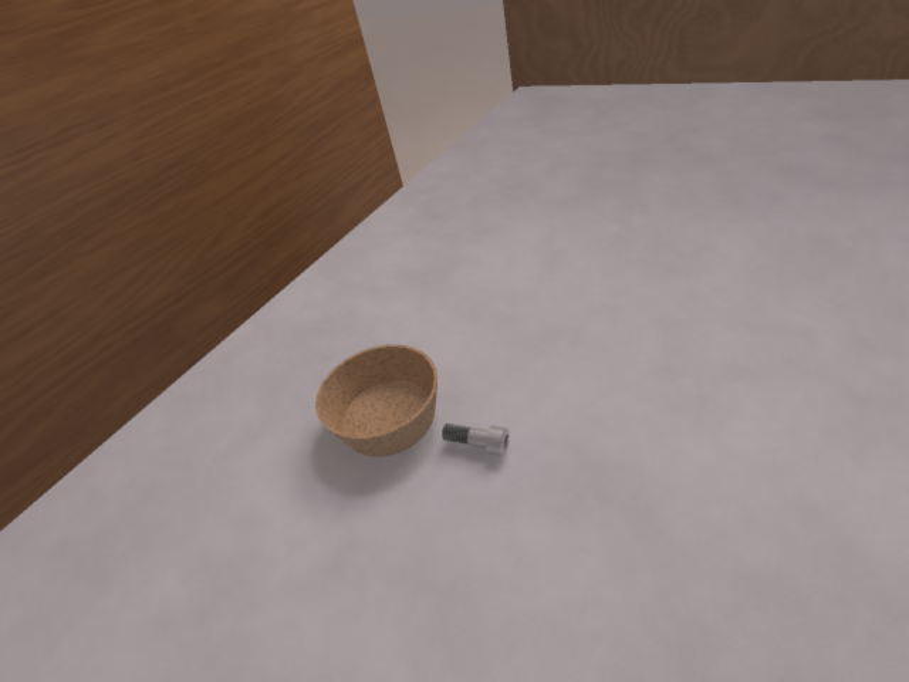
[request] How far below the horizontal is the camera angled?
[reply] Approximately 41 degrees.
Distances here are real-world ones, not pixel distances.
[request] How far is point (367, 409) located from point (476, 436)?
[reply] Approximately 8 centimeters.
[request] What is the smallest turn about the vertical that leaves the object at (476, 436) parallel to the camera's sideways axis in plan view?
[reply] Approximately 20 degrees.
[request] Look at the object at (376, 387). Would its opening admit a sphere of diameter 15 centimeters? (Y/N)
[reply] N.
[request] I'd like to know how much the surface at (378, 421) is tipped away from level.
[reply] Approximately 0 degrees.
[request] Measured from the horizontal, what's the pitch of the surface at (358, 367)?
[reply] Approximately 75 degrees.
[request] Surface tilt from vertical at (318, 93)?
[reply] Approximately 0 degrees.
